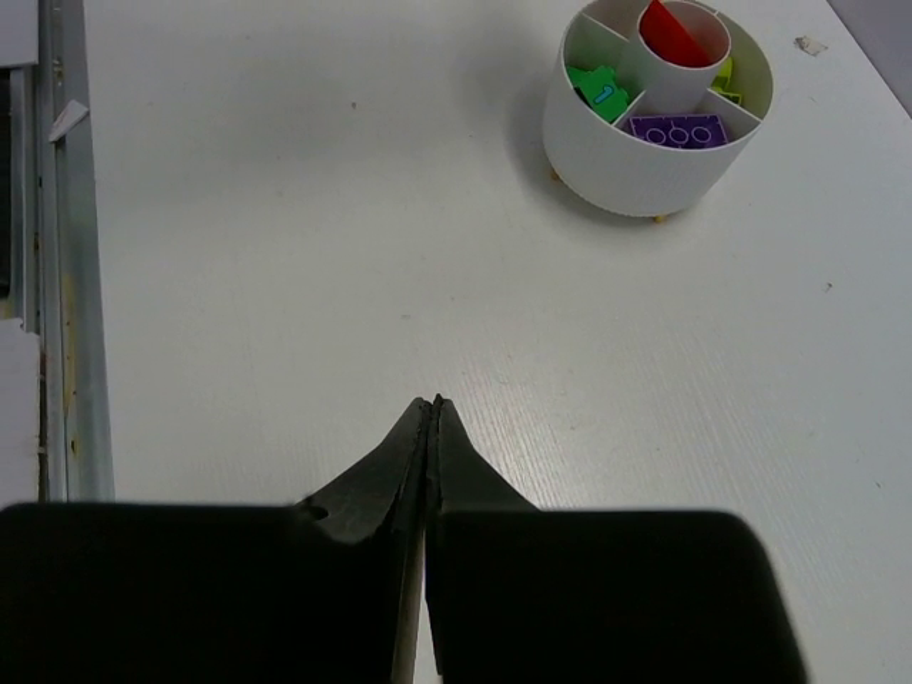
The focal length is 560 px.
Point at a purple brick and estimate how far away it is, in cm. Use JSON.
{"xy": [688, 131], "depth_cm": 38.4}
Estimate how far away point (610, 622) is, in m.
0.030
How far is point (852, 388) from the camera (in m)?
0.402
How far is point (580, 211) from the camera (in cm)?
44.3
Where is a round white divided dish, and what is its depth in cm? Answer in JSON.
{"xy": [631, 177], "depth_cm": 38.3}
